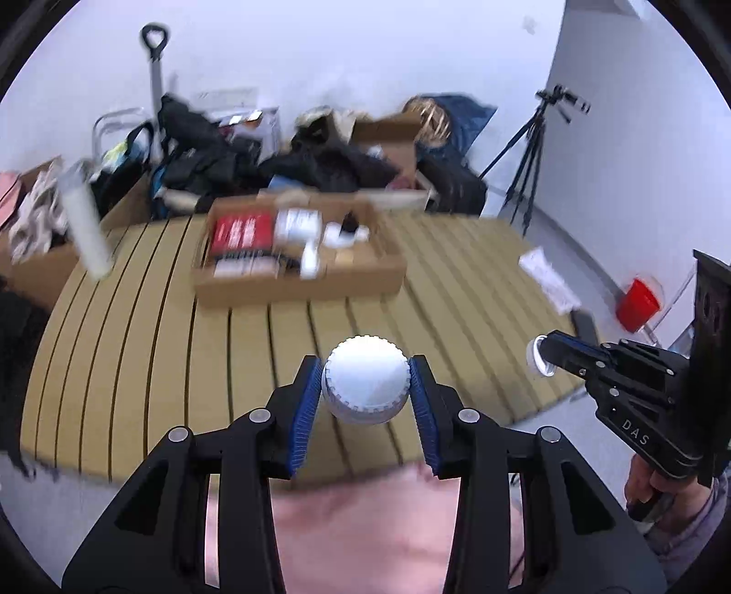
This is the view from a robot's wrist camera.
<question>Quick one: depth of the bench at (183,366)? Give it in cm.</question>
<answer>30.0 cm</answer>
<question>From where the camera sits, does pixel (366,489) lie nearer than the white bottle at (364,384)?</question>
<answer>No</answer>
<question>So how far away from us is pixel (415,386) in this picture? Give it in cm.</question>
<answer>10.1 cm</answer>
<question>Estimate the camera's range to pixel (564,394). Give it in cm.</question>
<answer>35.9 cm</answer>
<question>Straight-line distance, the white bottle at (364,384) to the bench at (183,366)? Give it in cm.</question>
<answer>30.7 cm</answer>
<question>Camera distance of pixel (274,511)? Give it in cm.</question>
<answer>20.8 cm</answer>
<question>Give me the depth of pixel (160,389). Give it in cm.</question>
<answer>26.9 cm</answer>
